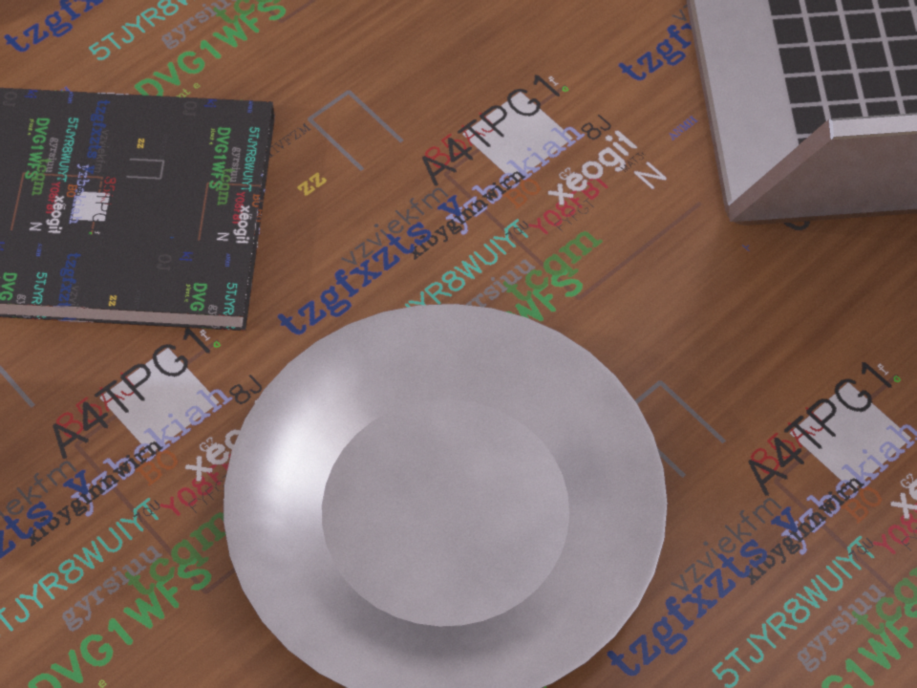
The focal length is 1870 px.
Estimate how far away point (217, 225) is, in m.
0.907
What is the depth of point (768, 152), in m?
0.931
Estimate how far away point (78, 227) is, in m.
0.906
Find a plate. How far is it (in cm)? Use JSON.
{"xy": [445, 502], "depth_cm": 84.6}
